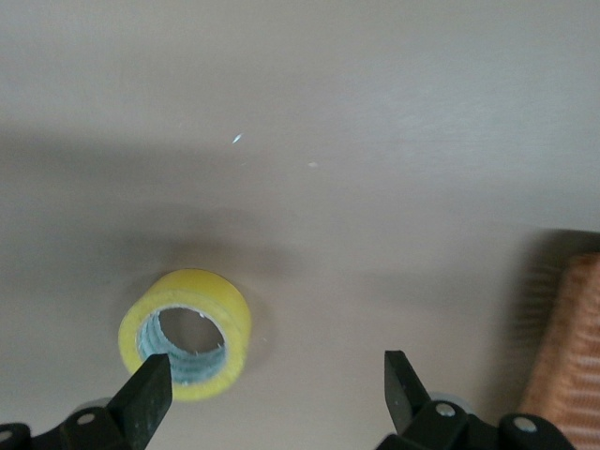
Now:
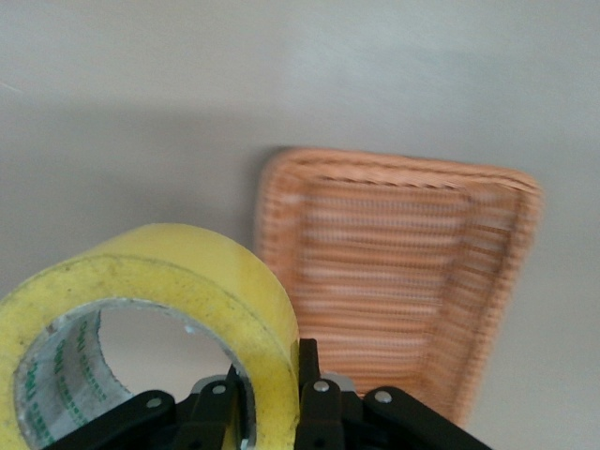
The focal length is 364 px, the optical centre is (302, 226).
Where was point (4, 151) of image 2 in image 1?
[291, 229]
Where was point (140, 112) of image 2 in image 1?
[436, 197]
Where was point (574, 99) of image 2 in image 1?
out of view
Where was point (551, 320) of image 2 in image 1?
out of view
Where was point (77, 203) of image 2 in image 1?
[348, 284]
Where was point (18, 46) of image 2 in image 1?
[337, 131]
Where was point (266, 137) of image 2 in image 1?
[554, 225]
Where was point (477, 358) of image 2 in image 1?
out of view
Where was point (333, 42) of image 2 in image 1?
out of view
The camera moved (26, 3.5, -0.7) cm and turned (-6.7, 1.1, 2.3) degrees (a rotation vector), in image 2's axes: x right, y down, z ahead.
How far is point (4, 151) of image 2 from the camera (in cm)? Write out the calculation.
Same point in image 1: (291, 229)
Lens distortion: small
Without the rotation = (291, 229) rotated by (6.7, -1.1, -2.3) degrees = (283, 187)
Parallax in x = 283 − 4 = 279 px
Pixels from centre = 283 − 302 = -19 px
Depth = (focal length × move right − pixels from centre × move ahead) ÷ parallax = (364 × 26 − (-19) × (-0.7)) ÷ 279 = (9464 − 13.3) ÷ 279 = 9450.7 ÷ 279 = 33.9 cm
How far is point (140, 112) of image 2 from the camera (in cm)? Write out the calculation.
Same point in image 1: (436, 197)
Lens distortion: small
Without the rotation = (436, 197) rotated by (6.7, -1.1, -2.3) degrees = (428, 149)
Parallax in x = 428 − 140 = 288 px
Pixels from centre = 428 − 302 = 126 px
Depth = (focal length × move right − pixels from centre × move ahead) ÷ parallax = (364 × 26 − 126 × (-0.7)) ÷ 288 = (9464 − (-88.2)) ÷ 288 = 9552.2 ÷ 288 = 33.2 cm
